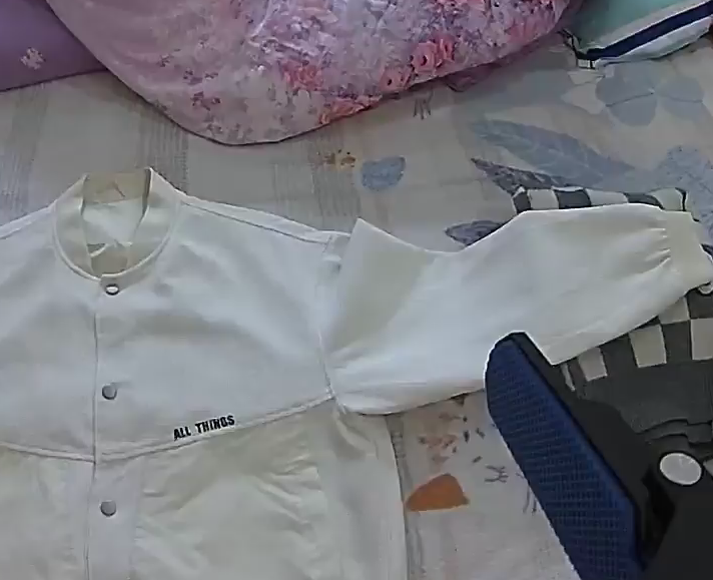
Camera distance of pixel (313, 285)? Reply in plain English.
The depth is 28.2 inches.
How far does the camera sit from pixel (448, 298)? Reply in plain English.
It's about 27.9 inches away.
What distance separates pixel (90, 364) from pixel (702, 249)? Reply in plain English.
It's about 28.5 inches.
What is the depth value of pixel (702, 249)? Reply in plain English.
It's about 26.7 inches away.
